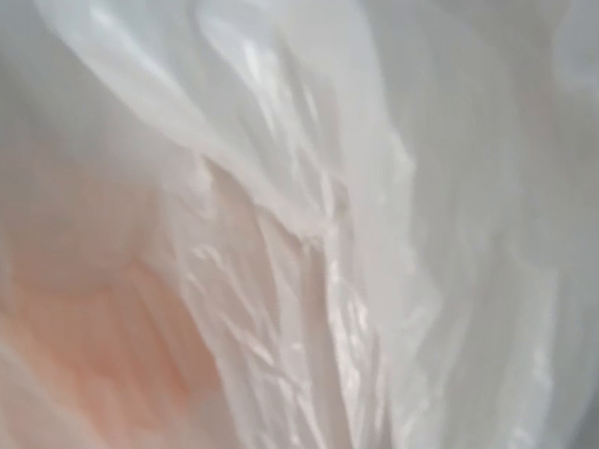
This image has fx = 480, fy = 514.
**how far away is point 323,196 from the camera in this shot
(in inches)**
2.6

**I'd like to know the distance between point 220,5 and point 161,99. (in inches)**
0.6

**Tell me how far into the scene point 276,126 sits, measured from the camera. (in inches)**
2.7

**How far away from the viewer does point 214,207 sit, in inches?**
2.8

